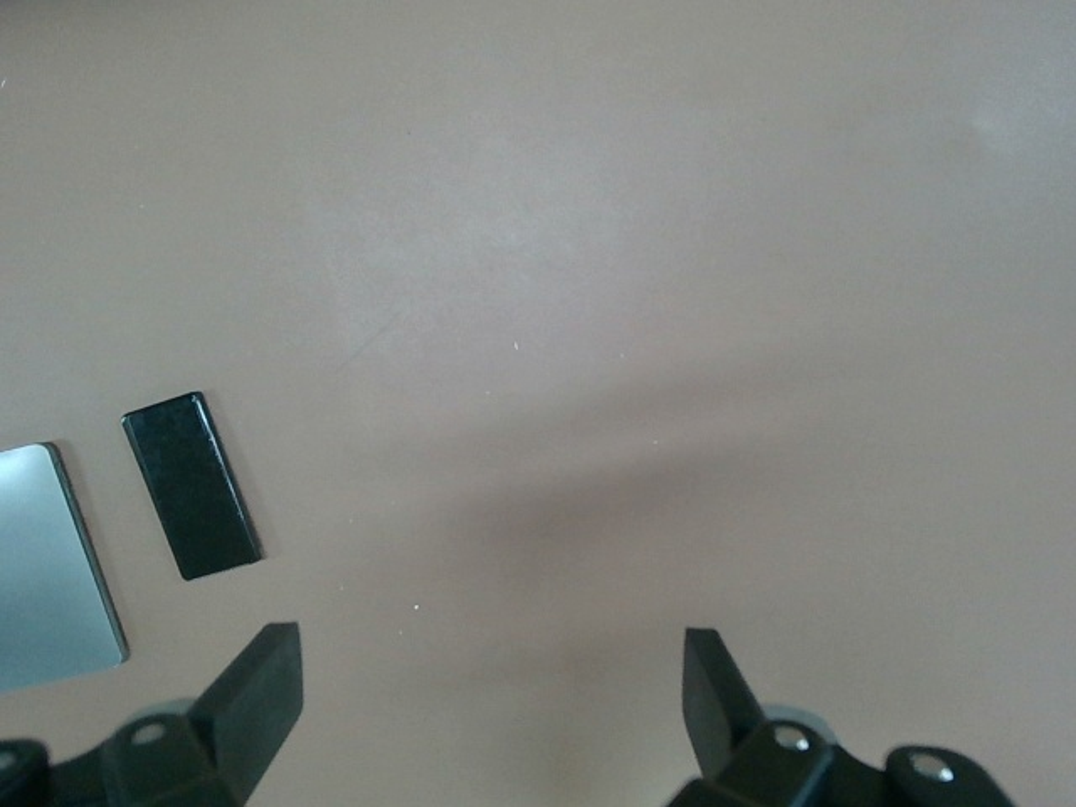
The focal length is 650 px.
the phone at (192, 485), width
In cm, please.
7.5 centimetres
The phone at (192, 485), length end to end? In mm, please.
158 millimetres
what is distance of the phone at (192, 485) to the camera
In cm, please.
56.6 centimetres
